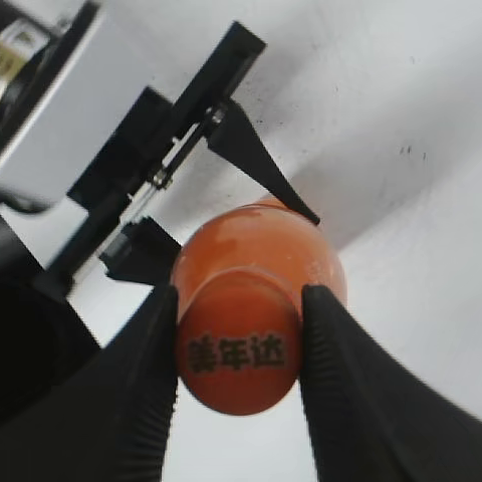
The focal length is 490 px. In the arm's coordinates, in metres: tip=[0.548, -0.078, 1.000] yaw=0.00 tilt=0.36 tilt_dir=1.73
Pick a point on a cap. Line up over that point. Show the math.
Cap: at (239, 351)
Where the gripper would land: (241, 325)
Error right in the image ≈ 0.000 m
Error up in the image ≈ -0.002 m
Image right, in the arm's axes = (cos(yaw), sin(yaw)) = (cos(0.00), sin(0.00)) = (1.000, 0.000)
Image up, in the arm's axes = (-sin(yaw), cos(yaw)) = (0.000, 1.000)
Move = error right × image right + error up × image up = 0.000 × (1.000, 0.000) + (-0.002) × (0.000, 1.000) = (0.000, -0.002) m
New position = tip + move = (0.548, -0.078) + (0.000, -0.002) = (0.548, -0.080) m
Distance to move = √(0.000² + (-0.002)²) = 0.002 m
Already lined up (within 0.02 m)? 0.002 < 0.02, so yes
